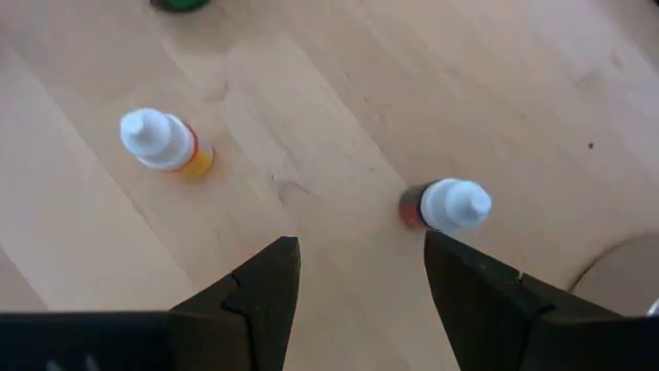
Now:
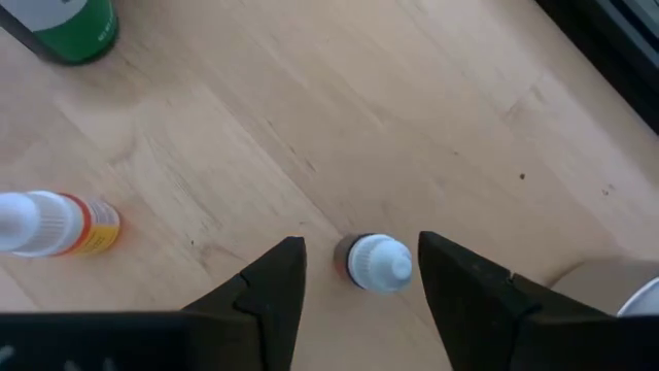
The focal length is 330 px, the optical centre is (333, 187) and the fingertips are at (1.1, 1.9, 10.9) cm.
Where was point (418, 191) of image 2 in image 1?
[482, 149]
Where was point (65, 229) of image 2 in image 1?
[182, 148]
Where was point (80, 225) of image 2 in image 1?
[192, 149]
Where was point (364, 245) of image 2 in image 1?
[438, 187]
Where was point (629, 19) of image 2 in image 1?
out of view
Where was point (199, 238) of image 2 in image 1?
[278, 174]
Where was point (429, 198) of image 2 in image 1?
[493, 156]
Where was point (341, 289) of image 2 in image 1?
[406, 232]
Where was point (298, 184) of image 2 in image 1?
[370, 135]
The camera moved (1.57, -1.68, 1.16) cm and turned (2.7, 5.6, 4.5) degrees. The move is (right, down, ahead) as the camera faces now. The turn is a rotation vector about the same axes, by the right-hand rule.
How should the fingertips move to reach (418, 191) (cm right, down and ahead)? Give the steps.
In image 1: (482, 149)
Lens distortion: small
Corrected for the turn = (482, 149) rotated by (-2.7, -5.6, -4.5) degrees = (441, 156)
Shift in y = 156 - 191 = -35 px
Pixels from centre = 156 - 187 = -31 px
Depth = (focal length * move down - pixels from centre * move ahead) / shift = (330 * (-1.68) - (-31) * 1.16) / (-35) = (-554.4 - (-35.96)) / (-35) = -518.44 / (-35) = 14.8 cm
Right of the camera = (x - centre x) * depth / focal length = (418 - 333) * 14.8 / 330 = 3.8 cm
Down from the camera = (y - centre y) * depth / focal length = (191 - 187) * 14.8 / 330 = 0.2 cm
Offset = (right, down, depth) - fingertips = (3.8, 0.2, 14.8) - (1.1, 1.9, 10.9) = (2.7, -1.7, 3.9) cm
Between the fingers? no
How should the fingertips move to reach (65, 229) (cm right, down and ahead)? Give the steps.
In image 1: (182, 148)
Lens distortion: small
Corrected for the turn = (182, 148) rotated by (-2.7, -5.6, -4.5) degrees = (140, 176)
Shift in x = 140 - 65 = 75 px
Pixels from centre = 140 - 333 = -193 px
Depth = (focal length * move right - pixels from centre * move ahead) / shift = (330 * 1.57 - (-193) * 1.16) / 75 = (518.1 - (-223.88)) / 75 = 741.98 / 75 = 9.9 cm
Right of the camera: about -8.2 cm
Down from the camera: about 1.3 cm
Offset = (right, down, depth) - fingertips = (-8.2, 1.3, 9.9) - (1.1, 1.9, 10.9) = (-9.3, -0.6, -1.0) cm
Between the fingers? no
